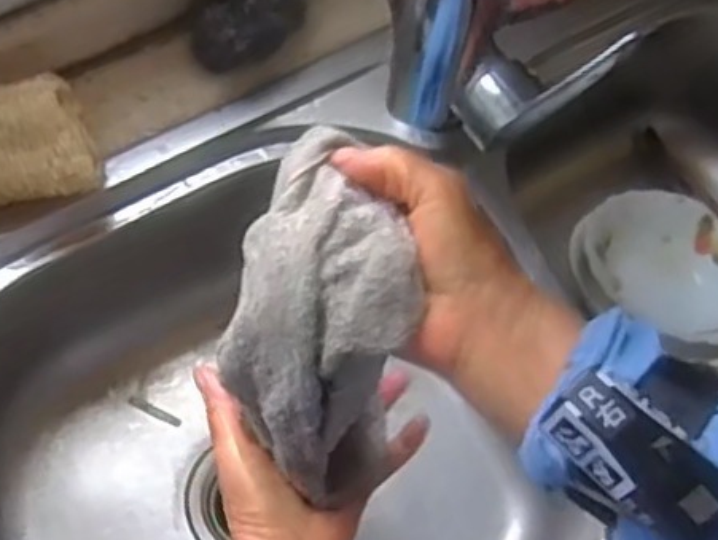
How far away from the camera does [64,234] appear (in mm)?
641

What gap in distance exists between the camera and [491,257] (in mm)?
405

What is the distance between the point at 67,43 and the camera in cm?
62.6

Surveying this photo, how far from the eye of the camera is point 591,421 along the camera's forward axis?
0.337 m

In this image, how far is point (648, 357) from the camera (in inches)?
15.53

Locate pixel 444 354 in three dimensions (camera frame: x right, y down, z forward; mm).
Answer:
(36, 36, 409)

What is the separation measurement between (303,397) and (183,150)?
0.923ft

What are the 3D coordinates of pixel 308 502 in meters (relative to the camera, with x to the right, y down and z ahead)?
(-0.027, 0.120, 0.489)

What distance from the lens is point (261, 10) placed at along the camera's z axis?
645 millimetres

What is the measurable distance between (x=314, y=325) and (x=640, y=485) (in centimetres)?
14.7

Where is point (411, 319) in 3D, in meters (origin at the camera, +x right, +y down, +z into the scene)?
(0.021, 0.021, 0.400)

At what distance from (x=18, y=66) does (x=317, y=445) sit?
31.8 centimetres

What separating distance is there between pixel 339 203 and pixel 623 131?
1.795 feet

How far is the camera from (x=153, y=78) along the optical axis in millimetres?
672

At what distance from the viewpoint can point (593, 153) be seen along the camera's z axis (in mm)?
920

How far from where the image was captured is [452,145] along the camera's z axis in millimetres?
677

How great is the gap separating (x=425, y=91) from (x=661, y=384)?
0.145 meters

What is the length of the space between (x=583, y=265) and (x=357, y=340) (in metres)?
0.408
